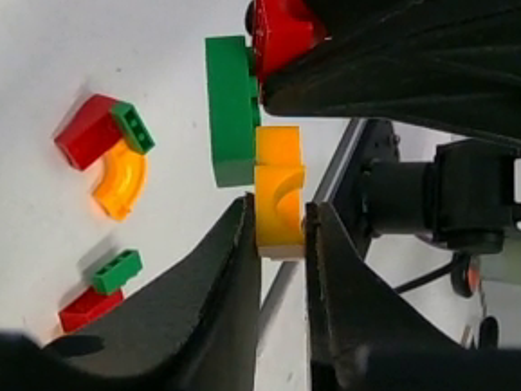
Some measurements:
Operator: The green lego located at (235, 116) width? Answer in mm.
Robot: 11 mm
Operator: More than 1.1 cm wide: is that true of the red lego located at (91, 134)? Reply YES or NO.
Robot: YES
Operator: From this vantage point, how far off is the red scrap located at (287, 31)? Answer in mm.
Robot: 154 mm
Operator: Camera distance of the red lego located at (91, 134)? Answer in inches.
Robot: 11.9 in
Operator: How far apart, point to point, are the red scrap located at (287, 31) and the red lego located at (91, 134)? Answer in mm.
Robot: 176 mm
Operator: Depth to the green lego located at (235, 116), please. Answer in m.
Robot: 0.156 m
